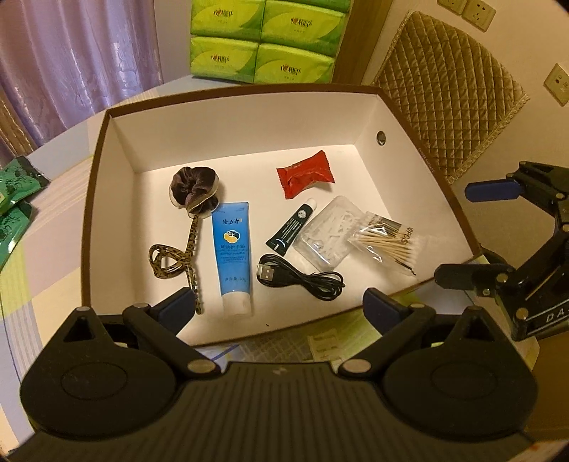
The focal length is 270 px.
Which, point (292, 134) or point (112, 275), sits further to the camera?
point (292, 134)

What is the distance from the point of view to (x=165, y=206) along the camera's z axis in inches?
11.94

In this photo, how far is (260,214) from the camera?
316 millimetres

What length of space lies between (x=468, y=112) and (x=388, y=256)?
61.0 centimetres

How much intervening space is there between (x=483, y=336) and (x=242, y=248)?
0.786 feet

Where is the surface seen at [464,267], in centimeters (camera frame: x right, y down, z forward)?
(10.8, 2.4, 12.7)

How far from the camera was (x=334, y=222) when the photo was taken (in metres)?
0.295

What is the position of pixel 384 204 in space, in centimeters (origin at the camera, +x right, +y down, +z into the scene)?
(14.5, -3.0, 34.7)

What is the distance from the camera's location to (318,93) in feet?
0.937

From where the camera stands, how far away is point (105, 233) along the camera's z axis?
195 mm

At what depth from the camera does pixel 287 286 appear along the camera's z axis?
278 mm

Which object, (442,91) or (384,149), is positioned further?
(442,91)

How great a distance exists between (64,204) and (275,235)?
0.303 meters

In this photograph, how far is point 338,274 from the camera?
27.4 cm

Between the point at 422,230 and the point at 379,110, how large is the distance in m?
0.165

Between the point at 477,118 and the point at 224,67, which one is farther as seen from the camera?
the point at 477,118

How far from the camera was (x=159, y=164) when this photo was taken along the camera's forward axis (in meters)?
0.319
